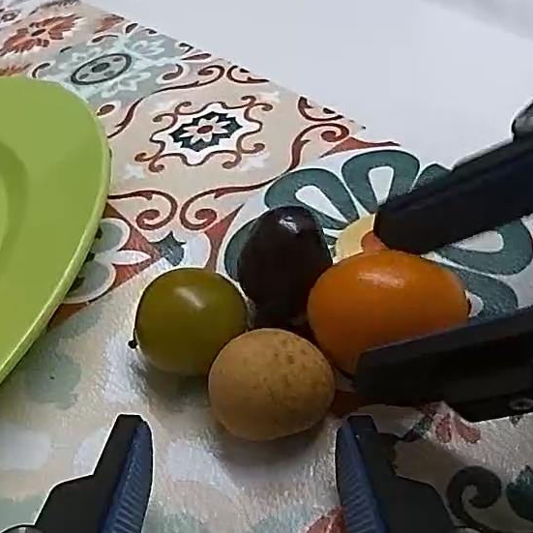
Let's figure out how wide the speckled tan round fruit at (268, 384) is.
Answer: 0.03 metres
